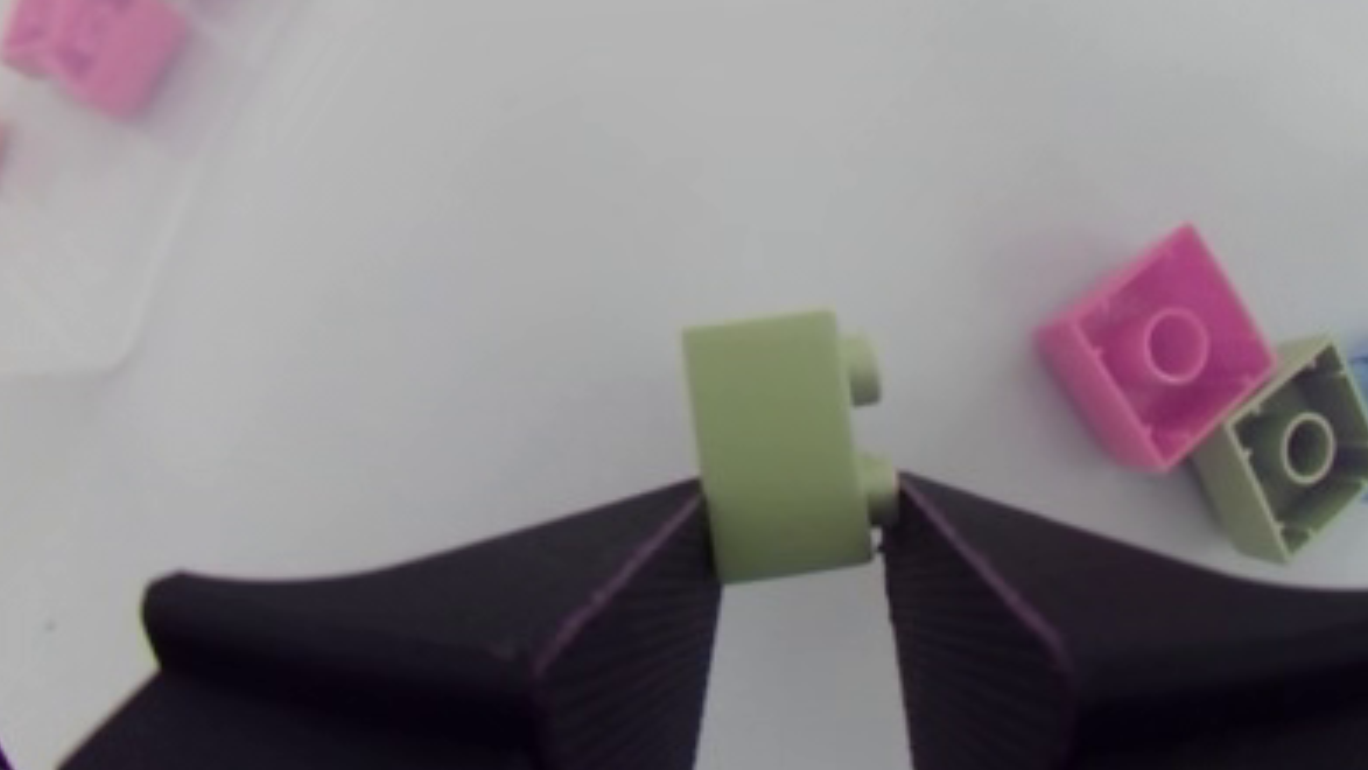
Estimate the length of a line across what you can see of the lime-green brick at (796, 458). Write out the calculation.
Physical span ~ 3.0 cm
Edge pixels: (776, 320), (812, 569)
Span in the image = sqrt((812 - 776)**2 + (569 - 320)**2) = 252 px
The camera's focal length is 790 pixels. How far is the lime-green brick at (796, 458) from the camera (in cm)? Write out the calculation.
Distance = focal length * physical span / span in the image = 790 * 3.0 / 252 = 9.4 cm
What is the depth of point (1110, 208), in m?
0.15
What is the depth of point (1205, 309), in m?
0.13
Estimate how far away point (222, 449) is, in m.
0.14
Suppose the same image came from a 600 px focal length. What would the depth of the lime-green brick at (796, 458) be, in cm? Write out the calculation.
Distance = focal length * physical span / span in the image = 600 * 3.0 / 252 = 7.1 cm
